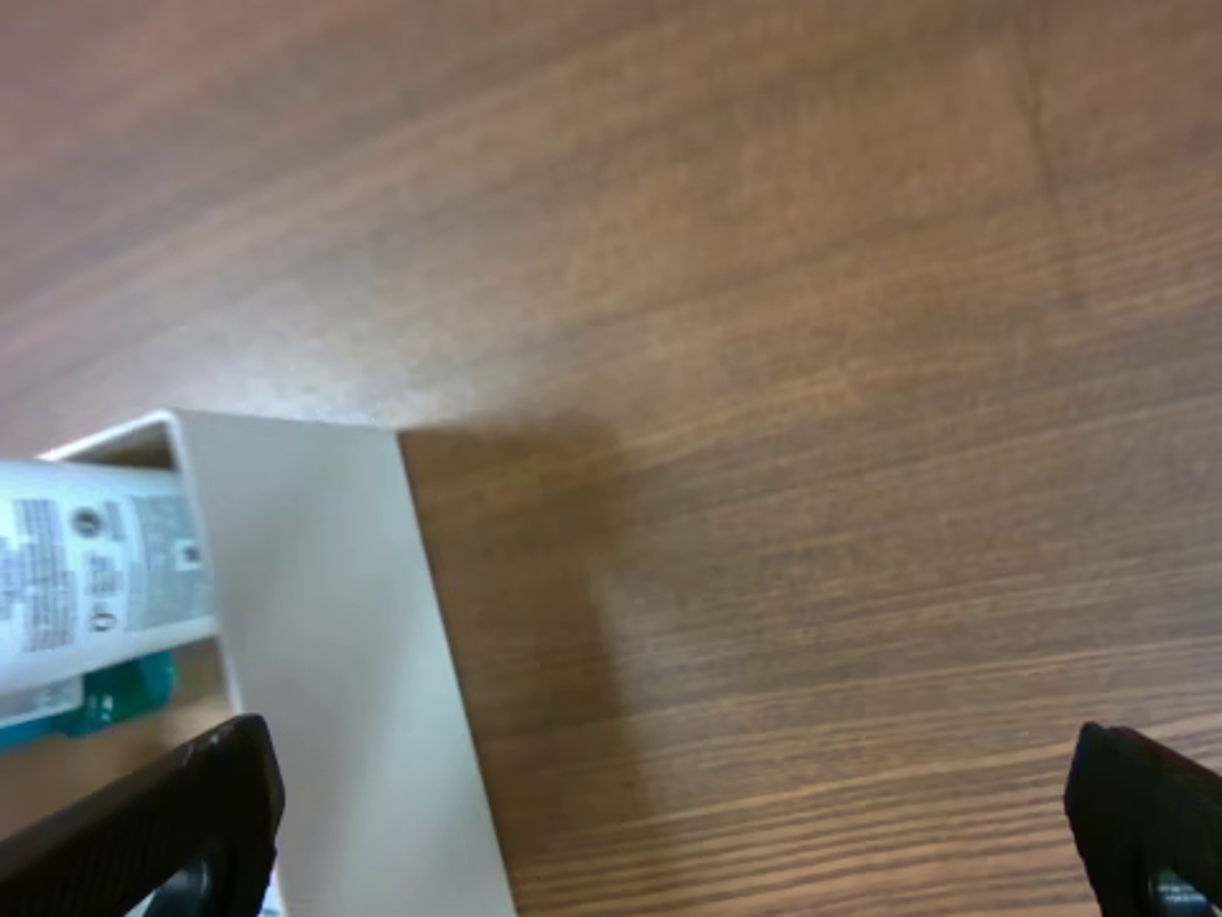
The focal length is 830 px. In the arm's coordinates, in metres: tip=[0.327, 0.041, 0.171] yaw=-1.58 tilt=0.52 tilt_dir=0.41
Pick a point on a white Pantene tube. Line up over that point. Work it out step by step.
White Pantene tube: pixel (49, 584)
Spot straight below the gripper: (820, 585)
Gap right in the image ~ -0.175 m
Gap up in the image ~ 0.006 m
Image right, in the arm's axes = (cos(yaw), sin(yaw)) = (cos(-1.58), sin(-1.58)) = (-0.009, -1.000)
Image up, in the arm's axes = (-sin(yaw), cos(yaw)) = (1.000, -0.009)
Move = gap right * image right + gap up * image up = -0.175 * (-0.009, -1.000) + 0.006 * (1.000, -0.009) = (0.008, 0.175) m
Goal = tip + move = (0.327, 0.041) + (0.008, 0.175) = (0.335, 0.216) m
Length of the move = sqrt(0.008**2 + 0.175**2) = 0.175 m
Lined up already (within 0.02 m)? 0.175 >= 0.02, so no
